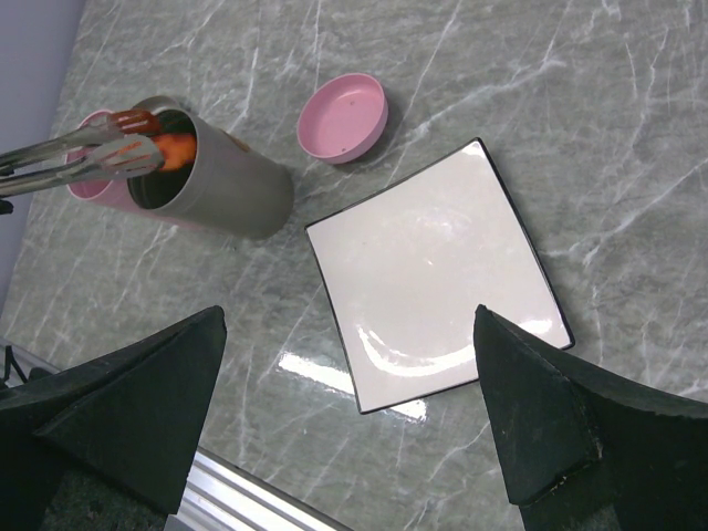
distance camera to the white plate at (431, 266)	44 cm
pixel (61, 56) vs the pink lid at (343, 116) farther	pixel (61, 56)
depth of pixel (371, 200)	47 cm
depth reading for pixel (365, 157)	50 cm
